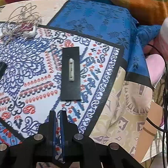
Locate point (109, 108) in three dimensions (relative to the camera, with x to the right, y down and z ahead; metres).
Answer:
(0.030, 0.027, 0.129)

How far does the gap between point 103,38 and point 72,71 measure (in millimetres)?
73

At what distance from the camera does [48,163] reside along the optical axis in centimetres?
10.7

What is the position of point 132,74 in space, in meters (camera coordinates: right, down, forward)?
(0.079, -0.015, 0.172)

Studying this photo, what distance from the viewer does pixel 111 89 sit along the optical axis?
13.7cm

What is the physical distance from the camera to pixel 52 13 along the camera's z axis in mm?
194

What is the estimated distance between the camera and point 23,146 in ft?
0.194

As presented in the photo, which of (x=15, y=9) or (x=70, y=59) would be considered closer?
(x=70, y=59)

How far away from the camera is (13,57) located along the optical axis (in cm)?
16.1

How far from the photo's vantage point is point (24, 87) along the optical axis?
0.462ft

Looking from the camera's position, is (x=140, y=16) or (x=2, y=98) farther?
(x=140, y=16)

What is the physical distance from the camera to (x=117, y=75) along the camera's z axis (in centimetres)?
14.2

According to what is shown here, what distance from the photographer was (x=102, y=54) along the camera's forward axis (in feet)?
0.506

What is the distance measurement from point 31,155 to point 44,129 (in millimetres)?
32

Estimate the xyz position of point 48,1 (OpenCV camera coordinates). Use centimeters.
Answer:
(-6.9, -19.8, 21.2)

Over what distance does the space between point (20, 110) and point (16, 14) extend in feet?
0.776

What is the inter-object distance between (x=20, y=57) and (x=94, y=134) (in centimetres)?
15.7

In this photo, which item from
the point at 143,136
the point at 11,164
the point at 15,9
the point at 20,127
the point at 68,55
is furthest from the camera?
the point at 15,9

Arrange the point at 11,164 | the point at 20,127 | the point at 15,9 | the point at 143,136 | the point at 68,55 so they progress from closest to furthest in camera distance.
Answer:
the point at 11,164 → the point at 20,127 → the point at 68,55 → the point at 143,136 → the point at 15,9

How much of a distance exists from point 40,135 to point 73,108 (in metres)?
0.061

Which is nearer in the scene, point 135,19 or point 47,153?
point 47,153

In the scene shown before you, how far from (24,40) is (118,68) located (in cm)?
16.0

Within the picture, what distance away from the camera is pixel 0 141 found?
0.113m
